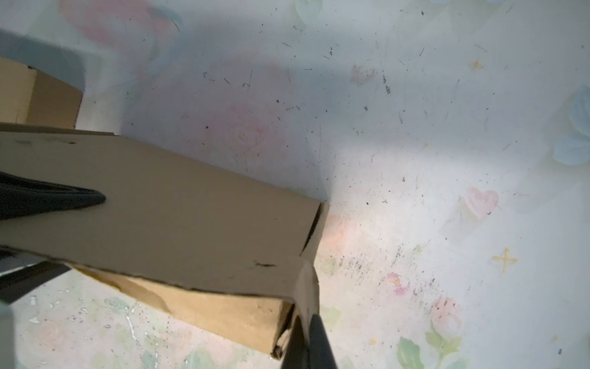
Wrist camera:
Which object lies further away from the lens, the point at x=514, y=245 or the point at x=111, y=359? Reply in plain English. The farther one is the point at x=111, y=359.
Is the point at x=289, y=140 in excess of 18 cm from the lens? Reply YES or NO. YES
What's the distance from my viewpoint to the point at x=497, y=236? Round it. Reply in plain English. Depth: 25 cm.
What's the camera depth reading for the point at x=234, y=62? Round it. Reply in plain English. That's 30 cm.
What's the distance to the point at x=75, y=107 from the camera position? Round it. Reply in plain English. I'd estimate 32 cm.
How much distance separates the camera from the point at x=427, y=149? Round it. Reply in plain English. Around 26 cm.
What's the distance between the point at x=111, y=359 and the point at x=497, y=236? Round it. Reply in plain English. Roughly 51 cm.
